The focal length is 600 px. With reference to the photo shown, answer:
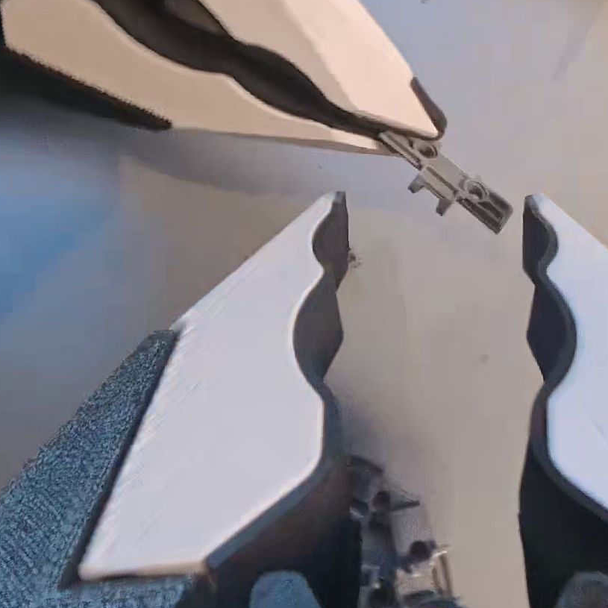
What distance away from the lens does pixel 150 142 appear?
0.245m

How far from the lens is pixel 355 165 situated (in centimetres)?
22.3

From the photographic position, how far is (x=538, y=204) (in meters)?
0.123

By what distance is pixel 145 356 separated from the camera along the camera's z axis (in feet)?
0.314

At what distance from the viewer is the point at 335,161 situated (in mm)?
226

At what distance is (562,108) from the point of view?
0.214 metres

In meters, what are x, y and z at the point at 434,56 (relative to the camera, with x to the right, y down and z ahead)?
(0.056, -0.103, 0.235)

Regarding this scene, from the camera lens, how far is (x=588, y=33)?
224 mm

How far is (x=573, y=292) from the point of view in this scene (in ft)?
0.305

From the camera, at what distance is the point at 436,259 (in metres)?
0.203
